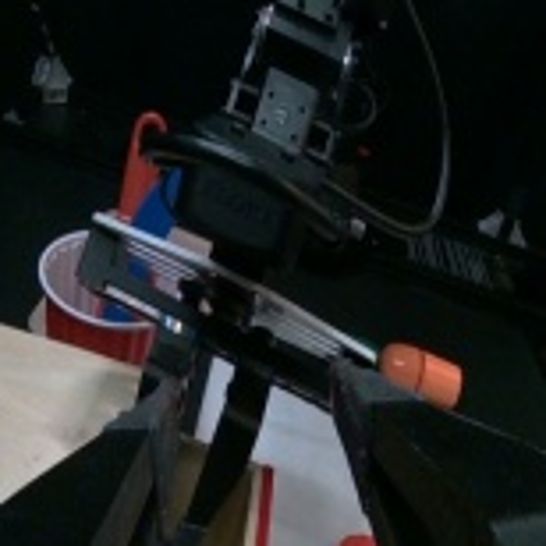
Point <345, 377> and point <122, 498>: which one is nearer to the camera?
point <122, 498>

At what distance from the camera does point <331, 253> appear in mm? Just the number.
681

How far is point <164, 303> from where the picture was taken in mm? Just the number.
251

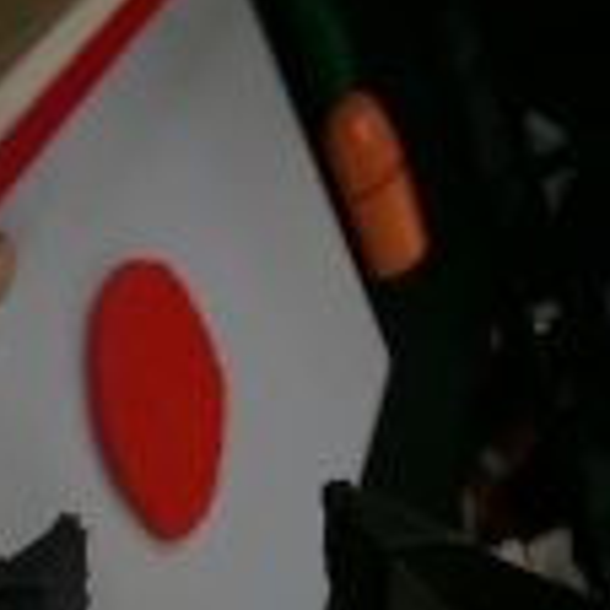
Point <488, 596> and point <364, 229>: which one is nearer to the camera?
point <488, 596>

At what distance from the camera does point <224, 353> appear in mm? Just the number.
337

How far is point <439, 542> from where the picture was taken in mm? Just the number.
120

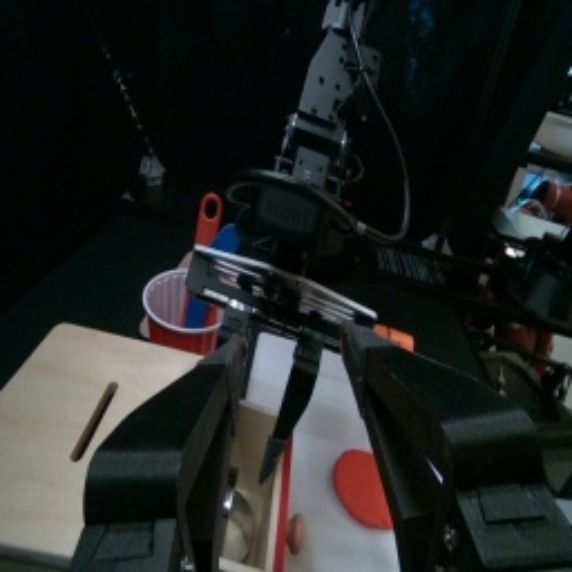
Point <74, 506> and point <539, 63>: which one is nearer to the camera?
point <74, 506>

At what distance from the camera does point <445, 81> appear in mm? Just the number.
743

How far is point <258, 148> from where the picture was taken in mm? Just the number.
821

